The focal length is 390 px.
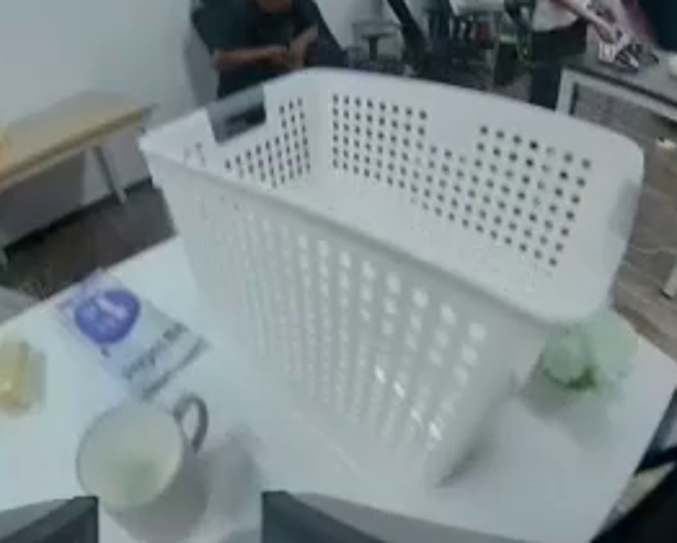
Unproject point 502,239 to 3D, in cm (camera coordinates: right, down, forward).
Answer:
(16.7, -3.3, 42.1)

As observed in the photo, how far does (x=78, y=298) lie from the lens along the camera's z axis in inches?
17.06

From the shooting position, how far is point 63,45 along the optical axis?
1647 millimetres

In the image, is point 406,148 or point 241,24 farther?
point 241,24

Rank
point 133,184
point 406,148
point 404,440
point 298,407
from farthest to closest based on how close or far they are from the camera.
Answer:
point 133,184 > point 406,148 > point 298,407 > point 404,440

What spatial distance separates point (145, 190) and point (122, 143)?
1.153 feet

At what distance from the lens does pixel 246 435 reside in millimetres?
336

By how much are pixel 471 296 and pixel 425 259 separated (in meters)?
0.025

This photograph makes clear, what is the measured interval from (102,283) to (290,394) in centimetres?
30.0

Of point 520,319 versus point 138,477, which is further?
point 138,477

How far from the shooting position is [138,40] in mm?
1961

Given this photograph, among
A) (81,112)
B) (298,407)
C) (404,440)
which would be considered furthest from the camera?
(81,112)

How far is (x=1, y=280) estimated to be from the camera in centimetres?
160.9

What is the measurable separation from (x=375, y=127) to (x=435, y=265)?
314 mm

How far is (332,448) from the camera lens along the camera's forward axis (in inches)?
13.16

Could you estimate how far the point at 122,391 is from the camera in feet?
1.162

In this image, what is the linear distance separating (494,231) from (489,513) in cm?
26.0

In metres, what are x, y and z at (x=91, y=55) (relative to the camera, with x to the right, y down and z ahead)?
(-1.276, -1.297, 1.792)

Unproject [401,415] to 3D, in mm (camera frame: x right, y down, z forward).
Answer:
(47, 97, 274)

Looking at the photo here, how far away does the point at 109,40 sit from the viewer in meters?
1.833

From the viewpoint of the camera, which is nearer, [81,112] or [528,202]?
[528,202]

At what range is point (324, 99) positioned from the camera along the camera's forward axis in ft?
1.546

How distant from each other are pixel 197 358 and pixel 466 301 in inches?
12.10
